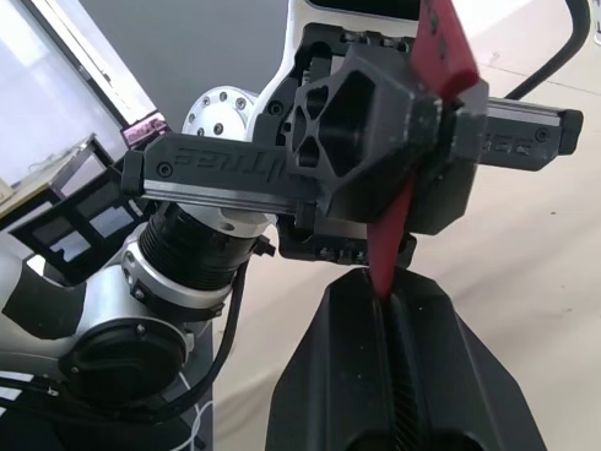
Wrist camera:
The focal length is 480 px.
Of the two, the point at (211, 374) and the point at (204, 140), which one is farther back?
The point at (211, 374)
How far from the camera would you say the point at (263, 186) is, in inches?
4.9 inches
closer one? the point at (141, 195) / the point at (594, 362)
The point at (141, 195)
I want to know how far the point at (280, 211) is from the camera. In inches, please.
5.1 inches
3 inches — is the point at (134, 177) closer than that to the camera? True or false?
False
